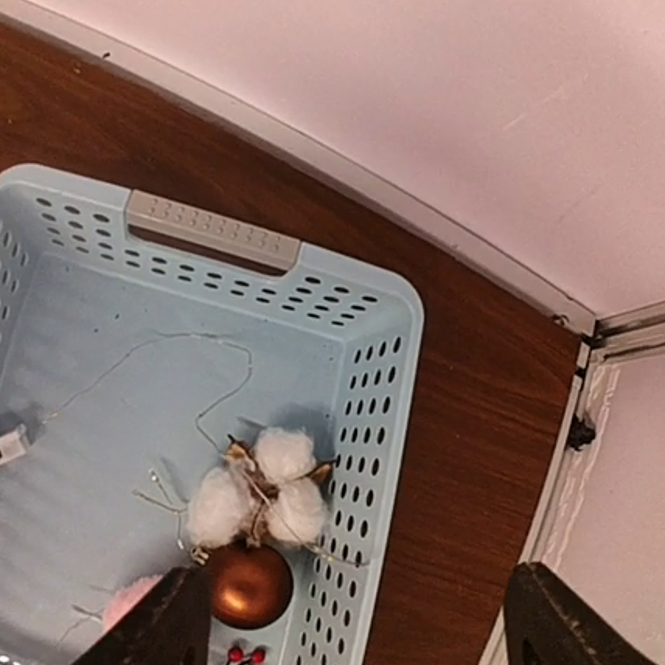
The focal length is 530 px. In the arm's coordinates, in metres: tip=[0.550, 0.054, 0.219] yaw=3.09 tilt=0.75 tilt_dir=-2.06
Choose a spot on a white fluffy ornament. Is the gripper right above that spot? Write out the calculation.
White fluffy ornament: at (282, 451)
Where the gripper would land: (232, 509)
Gap right in the picture: about 0.028 m
Gap up in the picture: about 0.029 m
Picture right, in the arm's axes = (cos(yaw), sin(yaw)) = (cos(3.09), sin(3.09)) = (-0.999, 0.052)
Picture up, in the arm's axes = (-sin(yaw), cos(yaw)) = (-0.052, -0.999)
Move = gap right * picture right + gap up * picture up = 0.028 * (-0.999, 0.052) + 0.029 * (-0.052, -0.999) = (-0.029, -0.028) m
Goal = tip + move = (0.550, 0.054) + (-0.029, -0.028) = (0.521, 0.026) m
Distance to move = sqrt((-0.029)^2 + (-0.028)^2) = 0.040 m
Lined up (within 0.02 m)? 0.040 >= 0.02, so no
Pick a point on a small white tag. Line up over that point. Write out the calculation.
Small white tag: at (8, 446)
Where the gripper would land: (232, 509)
Gap right in the picture: about -0.117 m
Gap up in the picture: about 0.025 m
Picture right, in the arm's axes = (cos(yaw), sin(yaw)) = (cos(3.09), sin(3.09)) = (-0.999, 0.052)
Picture up, in the arm's axes = (-sin(yaw), cos(yaw)) = (-0.052, -0.999)
Move = gap right * picture right + gap up * picture up = -0.117 * (-0.999, 0.052) + 0.025 * (-0.052, -0.999) = (0.116, -0.031) m
Goal = tip + move = (0.550, 0.054) + (0.116, -0.031) = (0.666, 0.023) m
Distance to move = sqrt(0.116^2 + (-0.031)^2) = 0.120 m
Lined up before moving (within 0.02 m)? 0.120 >= 0.02, so no
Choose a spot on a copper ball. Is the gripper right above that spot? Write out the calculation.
Copper ball: at (250, 578)
Where the gripper would land: (232, 509)
Gap right in the picture: about 0.008 m
Gap up in the picture: about -0.035 m
Picture right, in the arm's axes = (cos(yaw), sin(yaw)) = (cos(3.09), sin(3.09)) = (-0.999, 0.052)
Picture up, in the arm's axes = (-sin(yaw), cos(yaw)) = (-0.052, -0.999)
Move = gap right * picture right + gap up * picture up = 0.008 * (-0.999, 0.052) + (-0.035) * (-0.052, -0.999) = (-0.006, 0.035) m
Goal = tip + move = (0.550, 0.054) + (-0.006, 0.035) = (0.544, 0.089) m
Distance to move = sqrt((-0.006)^2 + 0.035^2) = 0.036 m
Lined up (within 0.02 m)? 0.036 >= 0.02, so no
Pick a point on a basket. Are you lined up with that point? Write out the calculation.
Basket: at (84, 333)
Where the gripper would land: (232, 509)
Gap right in the picture: about -0.081 m
Gap up in the picture: about 0.090 m
Picture right, in the arm's axes = (cos(yaw), sin(yaw)) = (cos(3.09), sin(3.09)) = (-0.999, 0.052)
Picture up, in the arm's axes = (-sin(yaw), cos(yaw)) = (-0.052, -0.999)
Move = gap right * picture right + gap up * picture up = -0.081 * (-0.999, 0.052) + 0.090 * (-0.052, -0.999) = (0.076, -0.094) m
Goal = tip + move = (0.550, 0.054) + (0.076, -0.094) = (0.626, -0.040) m
Distance to move = sqrt(0.076^2 + (-0.094)^2) = 0.121 m
Lined up (within 0.02 m)? 0.121 >= 0.02, so no
